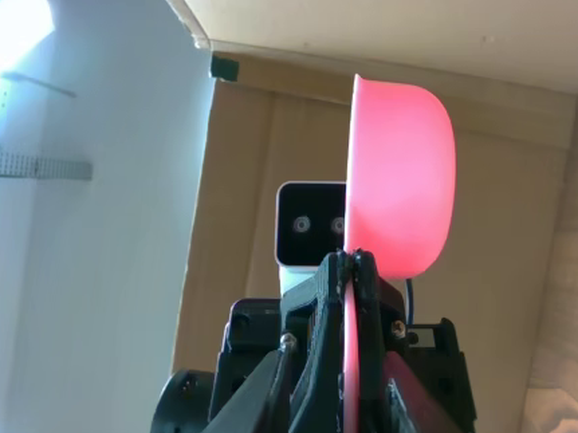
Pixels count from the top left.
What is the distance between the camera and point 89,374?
118.7 inches
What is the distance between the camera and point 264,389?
2.9 inches
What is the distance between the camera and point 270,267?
36.2 inches
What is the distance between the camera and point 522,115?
31.7 inches
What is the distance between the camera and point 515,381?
32.5 inches
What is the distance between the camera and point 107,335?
117.5 inches
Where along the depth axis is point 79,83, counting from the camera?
114.3 inches
